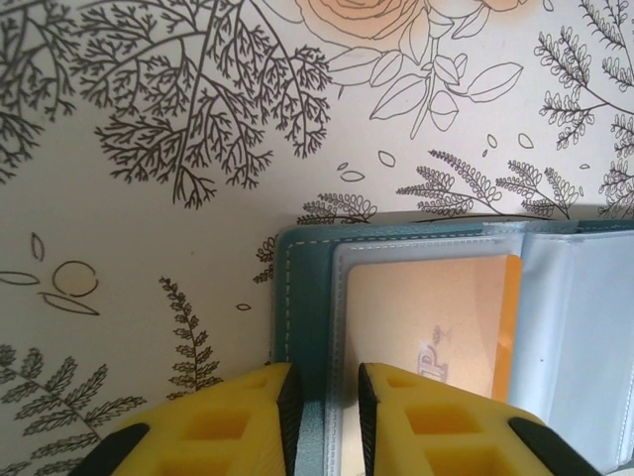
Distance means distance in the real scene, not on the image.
spatial distance the point at <519, 337> to the point at <401, 381>: 6 centimetres
camera depth of the point at <371, 350>: 10 centimetres
the point at <355, 104>–the frosted pocket near <342, 298> distance: 5 centimetres
camera depth of the tan-orange card near <427, 326>: 10 centimetres
distance camera to the point at <401, 381>: 8 centimetres
the frosted pocket near <342, 298> depth (from camera): 9 centimetres
